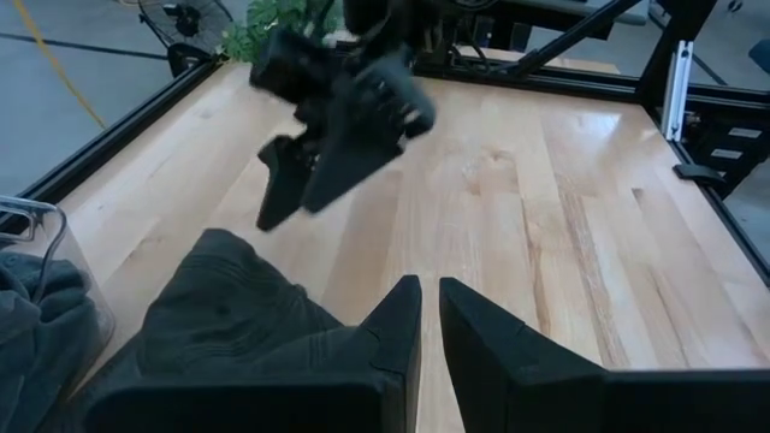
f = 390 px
the hat located at (229, 307) left or right of hand ... left
gripper advance to level with the hat located at (229, 307) (millimeters) ... 163
